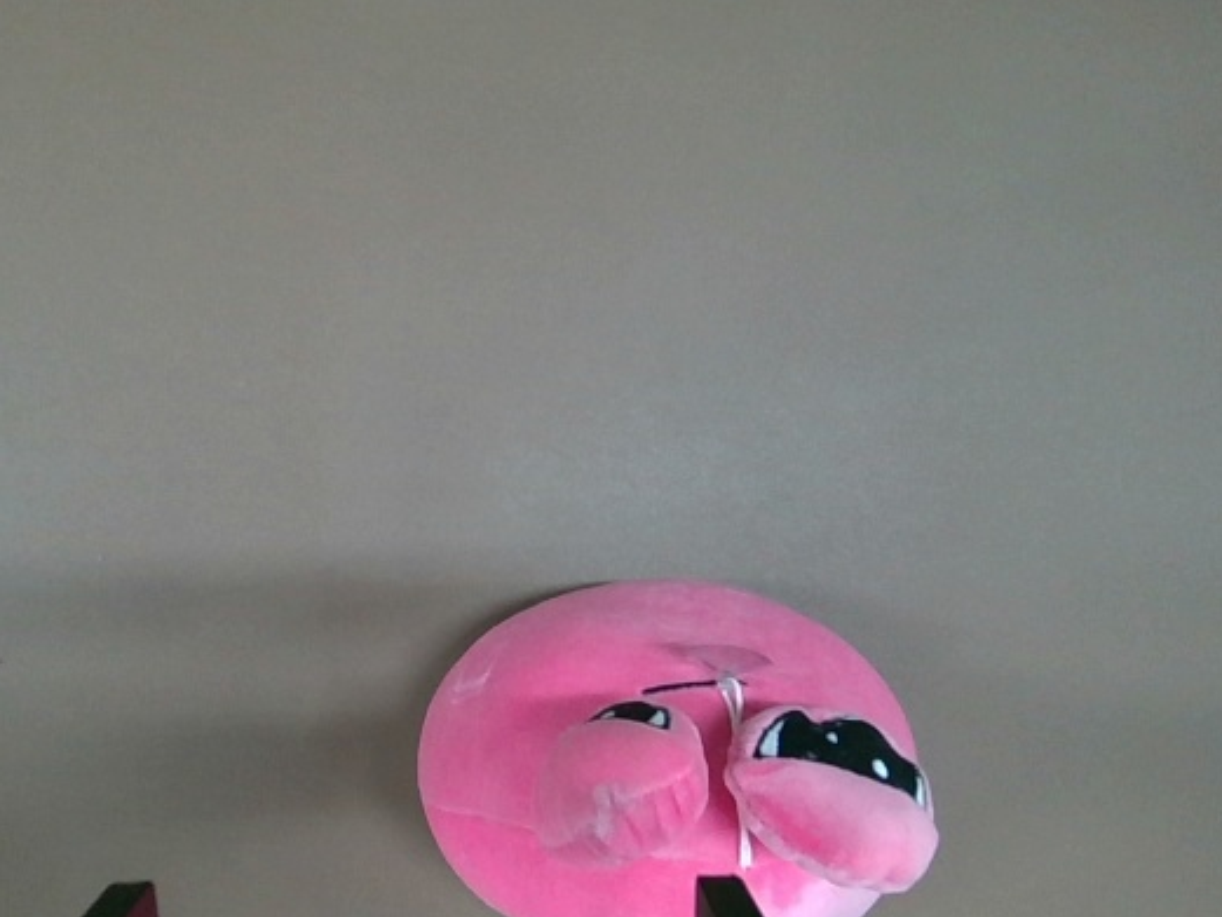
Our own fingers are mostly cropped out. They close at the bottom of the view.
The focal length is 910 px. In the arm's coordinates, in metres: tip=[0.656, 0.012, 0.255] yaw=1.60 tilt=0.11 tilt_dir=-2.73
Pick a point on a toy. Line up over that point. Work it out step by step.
Toy: at (671, 786)
Going straight down, the gripper lands at: (472, 723)
Error right in the image ~ 0.055 m
Error up in the image ~ 0.001 m
Image right, in the arm's axes = (cos(yaw), sin(yaw)) = (cos(1.60), sin(1.60)) = (-0.029, 1.000)
Image up, in the arm's axes = (-sin(yaw), cos(yaw)) = (-1.000, -0.029)
Move = error right * image right + error up * image up = 0.055 * (-0.029, 1.000) + 0.001 * (-1.000, -0.029) = (-0.003, 0.055) m
Target = tip + move = (0.656, 0.012) + (-0.003, 0.055) = (0.653, 0.067) m
Distance to move = sqrt((-0.003)**2 + 0.055**2) = 0.055 m
Lined up before moving (within 0.02 m)? 0.055 >= 0.02, so no
